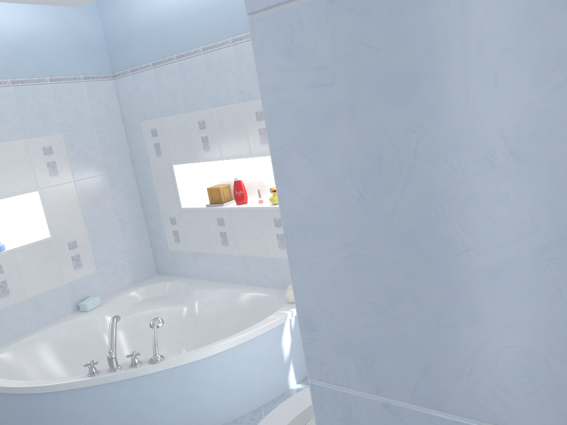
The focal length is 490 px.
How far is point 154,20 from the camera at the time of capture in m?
3.26

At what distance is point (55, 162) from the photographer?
333cm

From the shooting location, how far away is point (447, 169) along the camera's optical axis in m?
0.34

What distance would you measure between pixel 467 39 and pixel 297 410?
3.71ft

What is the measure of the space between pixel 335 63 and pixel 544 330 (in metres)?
0.24

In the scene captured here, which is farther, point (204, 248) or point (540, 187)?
point (204, 248)

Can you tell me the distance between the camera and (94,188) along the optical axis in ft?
11.7

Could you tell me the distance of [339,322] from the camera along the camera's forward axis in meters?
0.43

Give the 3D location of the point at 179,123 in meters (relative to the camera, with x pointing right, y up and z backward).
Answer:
(-0.71, 0.61, -3.38)

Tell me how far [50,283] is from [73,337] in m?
0.40

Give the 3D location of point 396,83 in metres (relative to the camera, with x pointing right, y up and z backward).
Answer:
(0.08, 0.09, -0.34)

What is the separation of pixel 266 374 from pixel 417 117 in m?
2.61

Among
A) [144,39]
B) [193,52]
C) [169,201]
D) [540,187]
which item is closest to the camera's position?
[540,187]

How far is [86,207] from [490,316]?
3.52 metres

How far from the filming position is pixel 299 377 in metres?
2.92

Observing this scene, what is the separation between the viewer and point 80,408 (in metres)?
2.48

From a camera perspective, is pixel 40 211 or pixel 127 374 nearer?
pixel 127 374

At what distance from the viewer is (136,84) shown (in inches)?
139

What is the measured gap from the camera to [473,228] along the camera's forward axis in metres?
0.34

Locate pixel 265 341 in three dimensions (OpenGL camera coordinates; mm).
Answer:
(-100, -717, -2734)

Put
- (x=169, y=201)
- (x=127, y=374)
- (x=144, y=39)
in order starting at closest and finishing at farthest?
(x=127, y=374) → (x=144, y=39) → (x=169, y=201)

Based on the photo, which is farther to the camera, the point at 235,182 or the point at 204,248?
the point at 204,248

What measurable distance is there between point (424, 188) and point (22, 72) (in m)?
3.44
